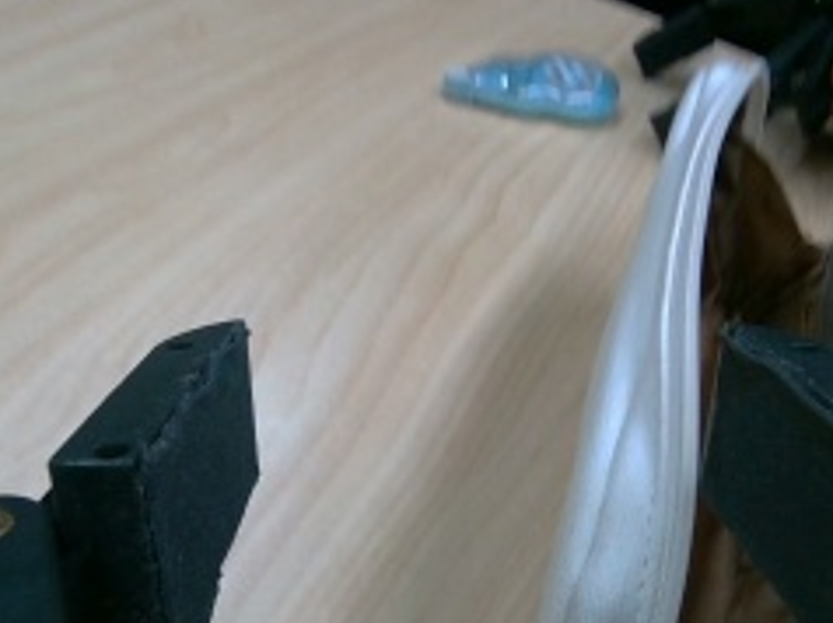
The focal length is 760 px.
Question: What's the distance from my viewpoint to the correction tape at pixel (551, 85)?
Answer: 0.376 metres.

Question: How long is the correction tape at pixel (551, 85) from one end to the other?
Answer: 0.092 metres.

